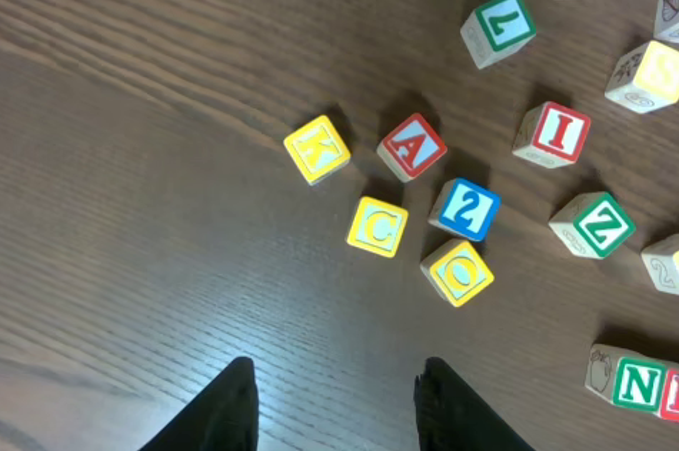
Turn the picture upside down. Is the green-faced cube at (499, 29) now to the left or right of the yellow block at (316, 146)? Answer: left
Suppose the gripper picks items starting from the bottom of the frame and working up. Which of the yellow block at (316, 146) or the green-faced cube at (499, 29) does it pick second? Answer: the green-faced cube
